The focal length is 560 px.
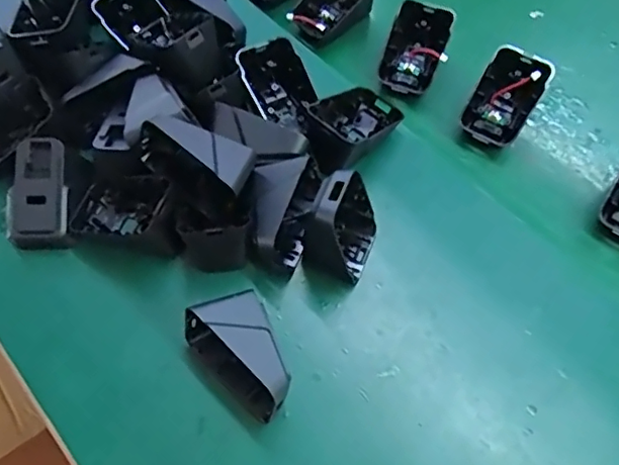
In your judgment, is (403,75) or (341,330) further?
(403,75)

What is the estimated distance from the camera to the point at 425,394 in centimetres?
31.4

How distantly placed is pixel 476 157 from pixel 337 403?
0.209m

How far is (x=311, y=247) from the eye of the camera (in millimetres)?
356

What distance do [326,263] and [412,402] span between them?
0.098 m

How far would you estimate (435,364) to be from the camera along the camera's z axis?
1.056 feet

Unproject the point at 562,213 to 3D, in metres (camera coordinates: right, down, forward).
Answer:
(0.175, -0.013, 0.388)

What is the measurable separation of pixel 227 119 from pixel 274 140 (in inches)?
1.28

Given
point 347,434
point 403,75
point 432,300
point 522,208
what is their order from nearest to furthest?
point 347,434
point 432,300
point 522,208
point 403,75

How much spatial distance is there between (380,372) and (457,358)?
0.045m

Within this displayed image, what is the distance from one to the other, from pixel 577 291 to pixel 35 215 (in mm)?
342

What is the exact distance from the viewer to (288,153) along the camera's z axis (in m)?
0.352

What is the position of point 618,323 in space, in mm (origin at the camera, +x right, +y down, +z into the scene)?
(190, 56, 346)

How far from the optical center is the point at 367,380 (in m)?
0.319

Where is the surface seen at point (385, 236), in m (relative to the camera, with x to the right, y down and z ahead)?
(0.049, 0.002, 0.362)

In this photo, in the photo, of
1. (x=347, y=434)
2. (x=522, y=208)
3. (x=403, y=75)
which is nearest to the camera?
(x=347, y=434)

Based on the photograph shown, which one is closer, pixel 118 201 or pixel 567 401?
pixel 567 401

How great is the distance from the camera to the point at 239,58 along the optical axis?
379mm

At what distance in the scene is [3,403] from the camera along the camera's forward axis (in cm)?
62.1

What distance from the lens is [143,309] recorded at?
339mm

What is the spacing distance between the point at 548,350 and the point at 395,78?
22.7 centimetres

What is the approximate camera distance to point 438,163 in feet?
1.335

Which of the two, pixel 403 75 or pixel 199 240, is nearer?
pixel 199 240
